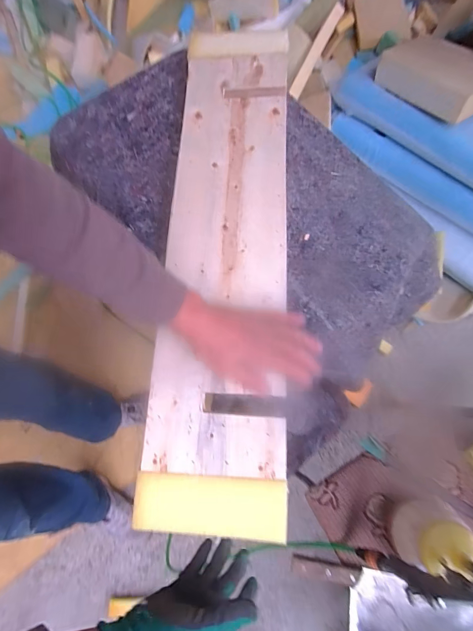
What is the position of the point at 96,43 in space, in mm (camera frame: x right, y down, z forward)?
(-699, -1359, 1574)

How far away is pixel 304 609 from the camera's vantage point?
0.895 metres

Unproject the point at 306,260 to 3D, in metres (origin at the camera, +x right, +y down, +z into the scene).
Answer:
(0.120, -0.095, 0.541)

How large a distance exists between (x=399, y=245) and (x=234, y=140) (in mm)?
356

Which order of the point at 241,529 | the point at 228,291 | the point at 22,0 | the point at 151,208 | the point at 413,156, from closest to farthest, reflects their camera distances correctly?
the point at 241,529 < the point at 228,291 < the point at 151,208 < the point at 413,156 < the point at 22,0

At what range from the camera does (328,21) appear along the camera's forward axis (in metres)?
1.170

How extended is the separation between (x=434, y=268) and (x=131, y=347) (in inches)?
38.65

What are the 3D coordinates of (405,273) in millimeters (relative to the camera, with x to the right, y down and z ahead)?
(282, -70, 525)

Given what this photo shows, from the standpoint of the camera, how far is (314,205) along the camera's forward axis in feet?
1.867

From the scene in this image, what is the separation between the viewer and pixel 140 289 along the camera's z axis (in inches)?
13.70

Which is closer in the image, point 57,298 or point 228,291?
point 228,291

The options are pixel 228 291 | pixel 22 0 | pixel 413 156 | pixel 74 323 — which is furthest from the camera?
pixel 22 0

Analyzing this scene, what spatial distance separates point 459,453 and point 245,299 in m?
0.522

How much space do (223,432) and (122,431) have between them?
2.402 feet

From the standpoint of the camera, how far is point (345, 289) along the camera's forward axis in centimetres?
51.4

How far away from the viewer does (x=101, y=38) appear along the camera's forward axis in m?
1.578

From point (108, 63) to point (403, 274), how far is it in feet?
6.053

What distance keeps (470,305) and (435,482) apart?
707 mm

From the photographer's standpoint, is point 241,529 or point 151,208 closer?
point 241,529

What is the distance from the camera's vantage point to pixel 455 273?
1.067 m

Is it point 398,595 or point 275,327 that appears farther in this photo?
point 398,595

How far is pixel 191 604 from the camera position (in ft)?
1.195

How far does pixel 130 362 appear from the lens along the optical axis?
115.7 cm
